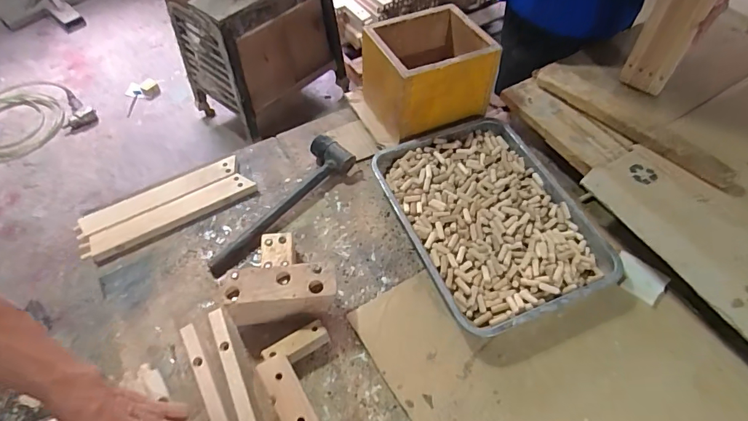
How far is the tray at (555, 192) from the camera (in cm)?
80.1
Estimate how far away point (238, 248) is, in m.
0.792
